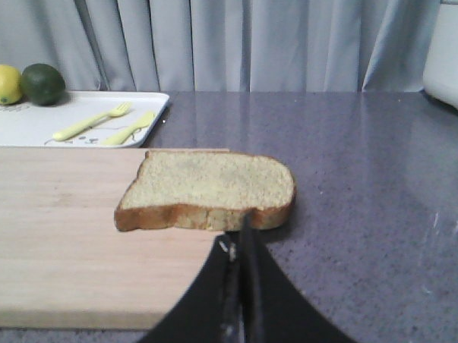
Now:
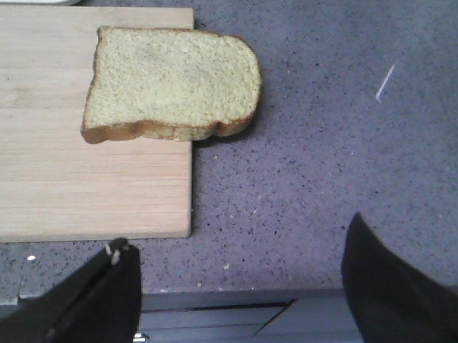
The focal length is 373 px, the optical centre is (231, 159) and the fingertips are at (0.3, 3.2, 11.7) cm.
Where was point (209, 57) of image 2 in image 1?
[244, 167]
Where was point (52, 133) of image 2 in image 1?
[85, 223]
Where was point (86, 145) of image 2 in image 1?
[116, 232]
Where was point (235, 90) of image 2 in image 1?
[269, 188]
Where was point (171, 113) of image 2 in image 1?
[205, 200]
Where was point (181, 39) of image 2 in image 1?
[219, 157]
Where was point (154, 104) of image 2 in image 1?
[190, 194]
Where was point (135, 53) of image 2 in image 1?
[176, 164]
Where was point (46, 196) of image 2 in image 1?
[62, 273]
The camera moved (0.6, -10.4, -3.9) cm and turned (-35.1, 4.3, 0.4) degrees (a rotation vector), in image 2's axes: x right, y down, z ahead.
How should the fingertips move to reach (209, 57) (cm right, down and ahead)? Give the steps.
Match in image 1: (244, 167)
Lens distortion: small
Corrected for the turn = (244, 167) rotated by (35.1, -4.3, -0.4) degrees = (214, -92)
Disparity in y = -92 - 57 = -149 px
Pixels from centre = -92 - 159 = -251 px
Depth = (focal length * move down - pixels from centre * move ahead) / disparity = (373 * (-10.4) - (-251) * (-3.9)) / (-149) = (-3879.2 - 978.9) / (-149) = -4858.1 / (-149) = 32.6 cm
Right of the camera = (x - centre x) * depth / focal length = (209 - 231) * 32.6 / 373 = -1.9 cm
Down from the camera = (y - centre y) * depth / focal length = (57 - 159) * 32.6 / 373 = -8.9 cm
From the fingertips = (right, down, depth) - fingertips = (-1.9, -8.9, 32.6) - (0.3, 3.2, 11.7) = (-2.2, -12.1, 20.9) cm
Between the fingers? no
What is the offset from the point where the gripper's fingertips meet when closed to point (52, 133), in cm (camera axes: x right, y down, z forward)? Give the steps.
Match in image 1: (85, 223)
Lens distortion: small
Corrected for the turn = (85, 223) rotated by (35.1, -4.3, -0.4) degrees = (35, -19)
Disparity in y = -19 - 133 = -152 px
Pixels from centre = -19 - 159 = -178 px
Depth = (focal length * move down - pixels from centre * move ahead) / disparity = (373 * (-10.4) - (-178) * (-3.9)) / (-152) = (-3879.2 - 694.2) / (-152) = -4573.4 / (-152) = 30.1 cm
Right of the camera = (x - centre x) * depth / focal length = (52 - 231) * 30.1 / 373 = -14.4 cm
Down from the camera = (y - centre y) * depth / focal length = (133 - 159) * 30.1 / 373 = -2.1 cm
From the fingertips = (right, down, depth) - fingertips = (-14.4, -2.1, 30.1) - (0.3, 3.2, 11.7) = (-14.7, -5.3, 18.4) cm
Between the fingers? no
